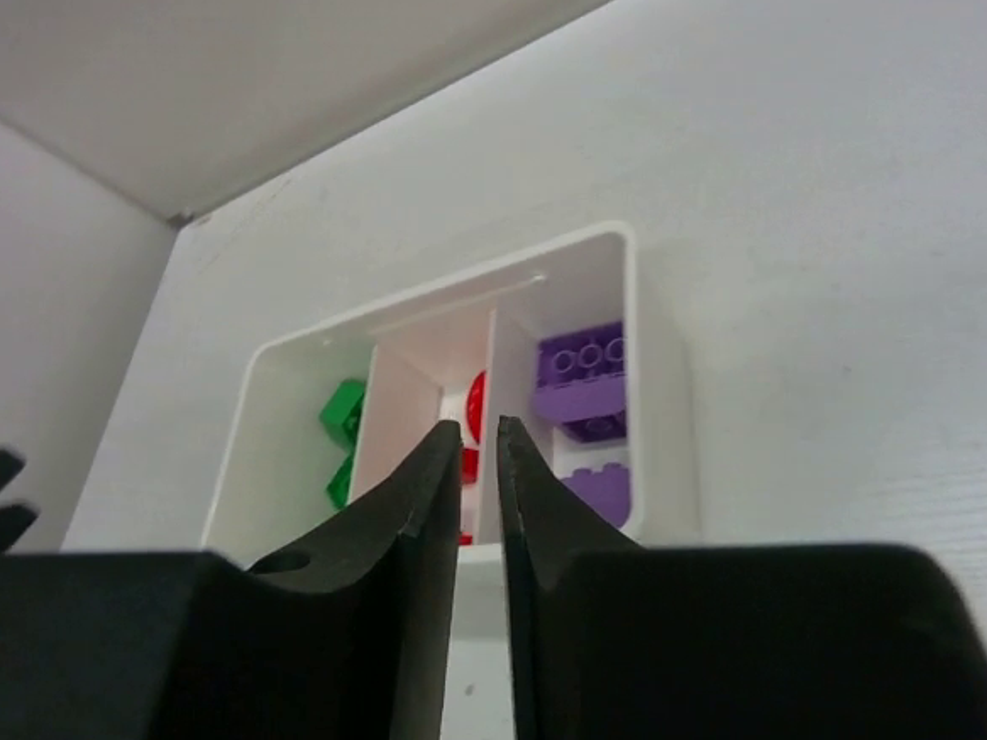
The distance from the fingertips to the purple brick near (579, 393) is 191 millimetres.
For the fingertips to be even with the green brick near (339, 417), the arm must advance 157 millimetres.
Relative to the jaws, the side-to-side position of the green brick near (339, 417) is 97 millimetres left.
